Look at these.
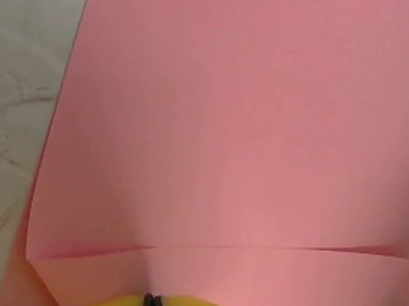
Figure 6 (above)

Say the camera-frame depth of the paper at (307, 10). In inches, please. 3.8 in.
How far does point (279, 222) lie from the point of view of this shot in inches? 4.3 in.
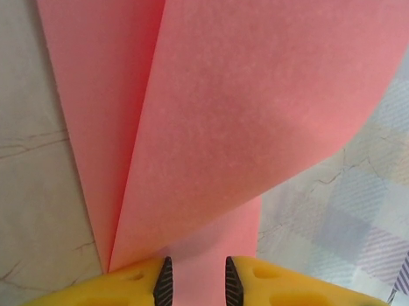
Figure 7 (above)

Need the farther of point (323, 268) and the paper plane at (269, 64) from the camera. Point (323, 268).
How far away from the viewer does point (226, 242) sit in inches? 4.2 in.
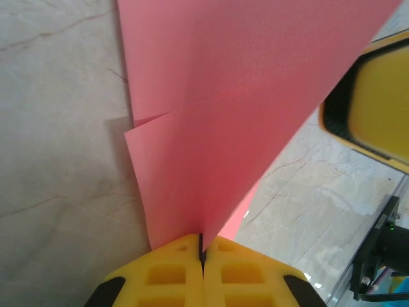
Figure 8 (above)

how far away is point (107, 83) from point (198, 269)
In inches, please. 2.1 in.
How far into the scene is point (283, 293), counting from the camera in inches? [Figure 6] 4.7 in.
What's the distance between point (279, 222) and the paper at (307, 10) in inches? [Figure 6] 1.5 in.
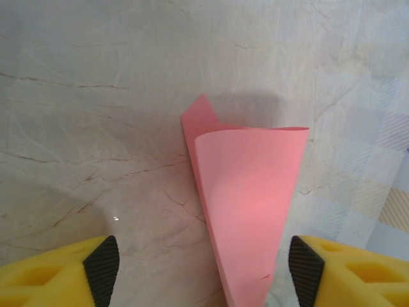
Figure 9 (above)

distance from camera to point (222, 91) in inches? 4.7 in.
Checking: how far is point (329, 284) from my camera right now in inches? 2.6 in.
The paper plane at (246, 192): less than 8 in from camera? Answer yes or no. Yes.
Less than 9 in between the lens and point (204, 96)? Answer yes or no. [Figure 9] Yes.
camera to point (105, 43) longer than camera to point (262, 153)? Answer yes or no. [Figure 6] No.
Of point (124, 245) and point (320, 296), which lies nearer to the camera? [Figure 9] Point (320, 296).
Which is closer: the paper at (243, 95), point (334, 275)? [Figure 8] The paper at (243, 95).
